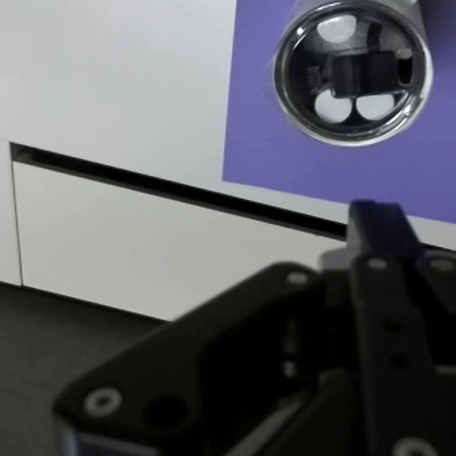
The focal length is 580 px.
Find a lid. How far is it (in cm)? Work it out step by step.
Position in the image: (350, 57)
Opposite edges: (274, 73), (424, 73)
Apparent size = 424 - 274 = 150 px
True size: about 8.0 cm
Depth = focal length * true size / apparent size = 580 * 8.0 / 150 = 30.9 cm
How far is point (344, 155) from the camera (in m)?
0.446
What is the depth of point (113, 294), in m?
0.575
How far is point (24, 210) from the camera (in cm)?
53.0
